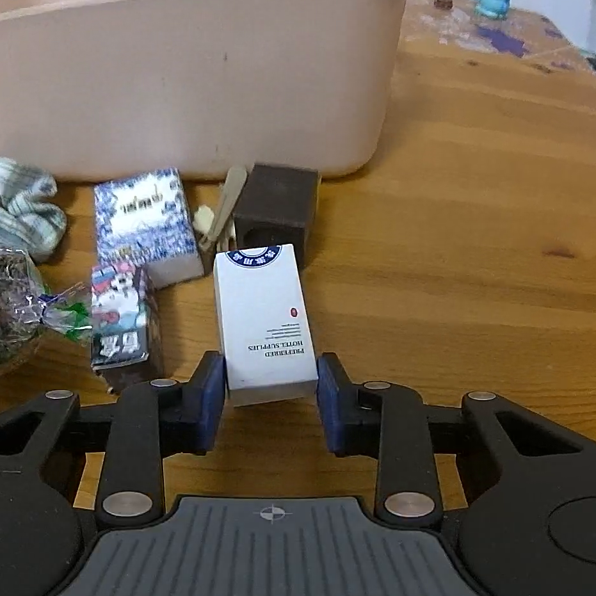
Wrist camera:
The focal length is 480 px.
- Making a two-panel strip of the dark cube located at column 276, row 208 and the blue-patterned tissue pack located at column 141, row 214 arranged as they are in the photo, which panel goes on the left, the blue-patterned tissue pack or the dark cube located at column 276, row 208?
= the blue-patterned tissue pack
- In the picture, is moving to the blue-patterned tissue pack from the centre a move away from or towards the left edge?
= towards
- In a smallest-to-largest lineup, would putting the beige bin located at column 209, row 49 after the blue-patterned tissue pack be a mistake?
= no
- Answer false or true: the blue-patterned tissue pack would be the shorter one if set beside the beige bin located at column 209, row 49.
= true
